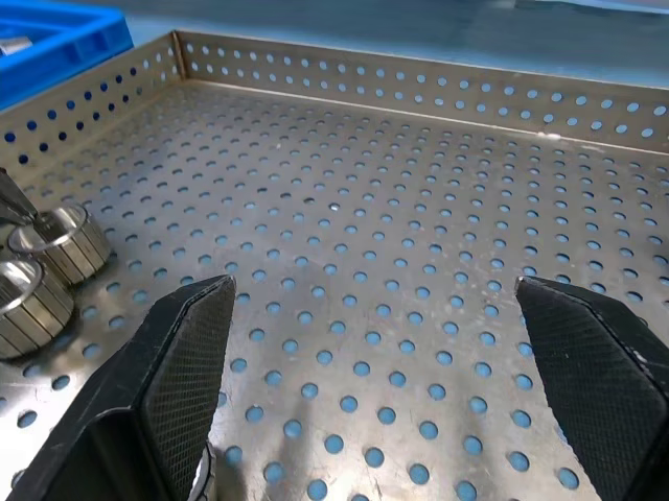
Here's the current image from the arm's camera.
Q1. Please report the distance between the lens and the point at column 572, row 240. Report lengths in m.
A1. 0.211 m

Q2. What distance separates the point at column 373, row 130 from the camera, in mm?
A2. 292 mm

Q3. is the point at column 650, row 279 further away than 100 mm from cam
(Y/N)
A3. Y

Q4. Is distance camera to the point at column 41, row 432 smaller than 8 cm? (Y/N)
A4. N

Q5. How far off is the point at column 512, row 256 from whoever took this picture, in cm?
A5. 20.4 cm

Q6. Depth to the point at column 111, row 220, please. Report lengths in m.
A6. 0.224 m

